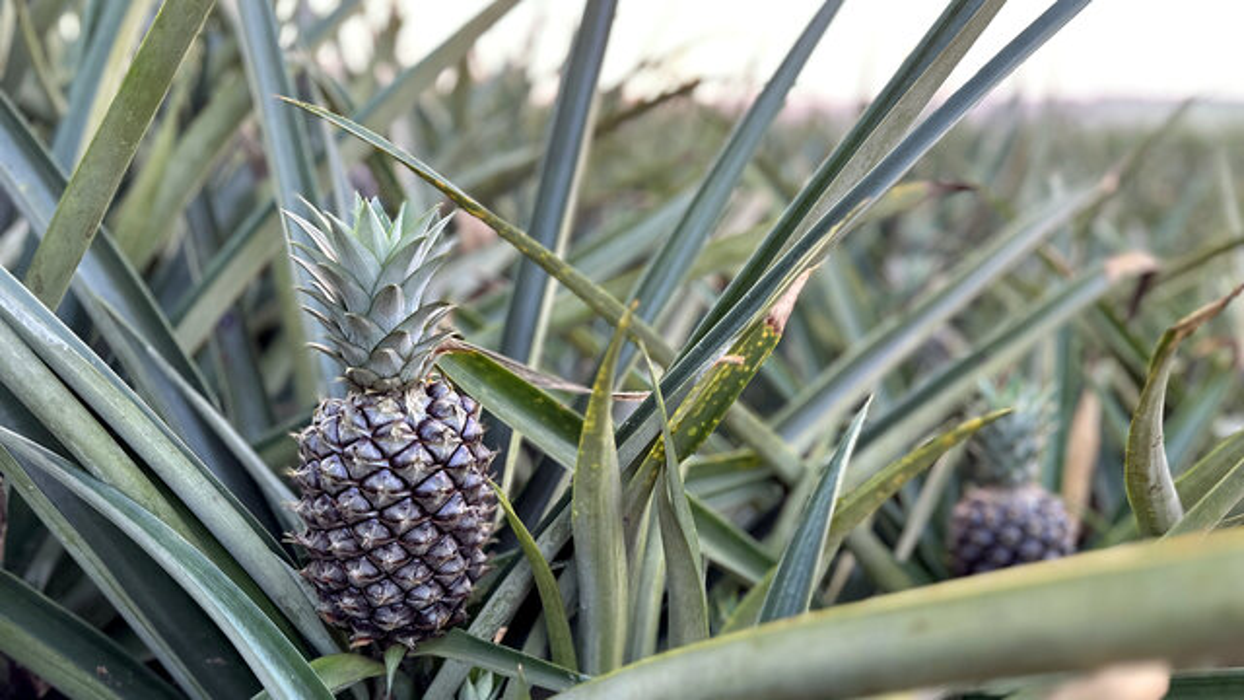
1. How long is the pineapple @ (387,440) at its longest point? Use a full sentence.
Tip to tip, the pineapple @ (387,440) measures about 10.0 inches.
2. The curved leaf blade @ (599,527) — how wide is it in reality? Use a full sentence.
A grasp on the curved leaf blade @ (599,527) requires a jaw opening of about 1.2 inches.
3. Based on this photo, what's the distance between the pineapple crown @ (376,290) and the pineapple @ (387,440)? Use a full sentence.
In the real scene, the pineapple crown @ (376,290) and the pineapple @ (387,440) are separated by 3.4 inches, point to point.
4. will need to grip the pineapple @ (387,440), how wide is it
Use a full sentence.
The span of the pineapple @ (387,440) from edge to edge is 4.1 inches.
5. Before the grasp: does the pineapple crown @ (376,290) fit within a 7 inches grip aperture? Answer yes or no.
yes
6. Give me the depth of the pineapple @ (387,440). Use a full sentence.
The camera depth at the pineapple @ (387,440) is 28.2 inches.
